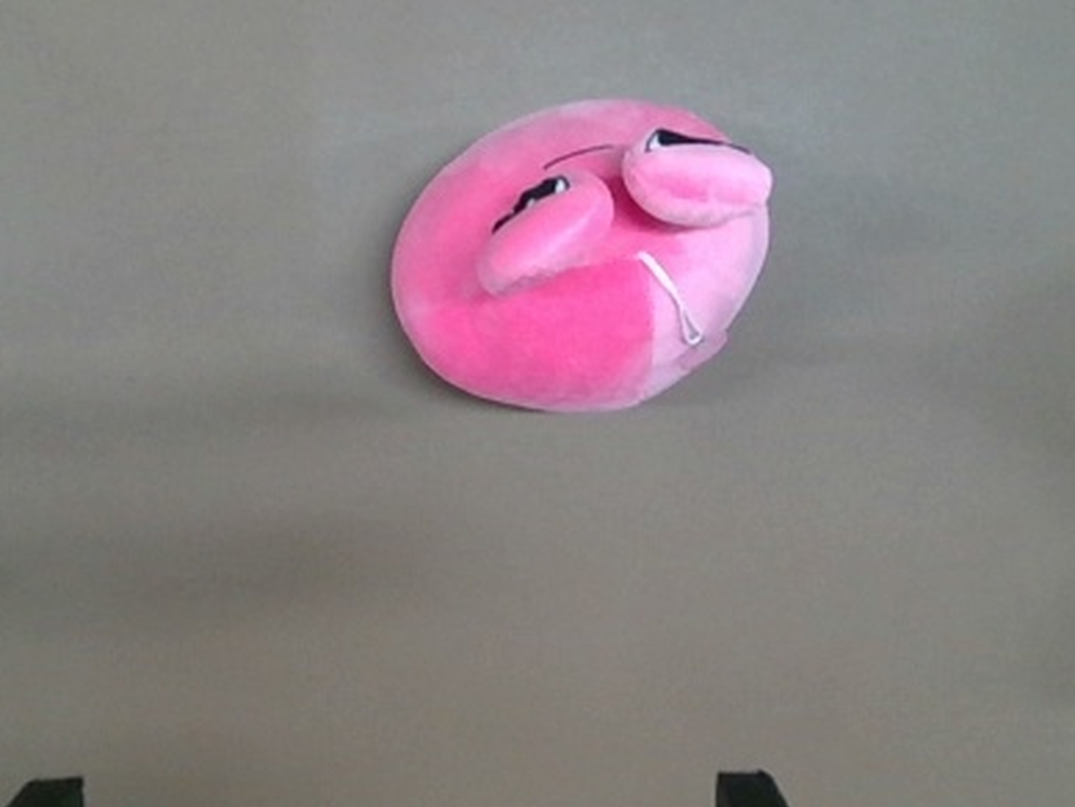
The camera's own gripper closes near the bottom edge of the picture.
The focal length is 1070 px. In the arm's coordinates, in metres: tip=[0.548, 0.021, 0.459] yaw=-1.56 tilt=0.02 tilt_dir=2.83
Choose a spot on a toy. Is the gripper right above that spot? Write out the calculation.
Toy: at (581, 258)
Where the gripper would land: (451, 400)
Error right in the picture ≈ 0.059 m
Error up in the picture ≈ 0.081 m
Picture right, in the arm's axes = (cos(yaw), sin(yaw)) = (cos(-1.56), sin(-1.56)) = (0.011, -1.000)
Picture up, in the arm's axes = (-sin(yaw), cos(yaw)) = (1.000, 0.011)
Move = error right × picture right + error up × picture up = 0.059 × (0.011, -1.000) + 0.081 × (1.000, 0.011) = (0.082, -0.058) m
Goal = tip + move = (0.548, 0.021) + (0.082, -0.058) = (0.630, -0.037) m
Length of the move = √(0.082² + (-0.058)²) = 0.100 m
Lined up (within 0.02 m)? 0.100 ≥ 0.02, so no
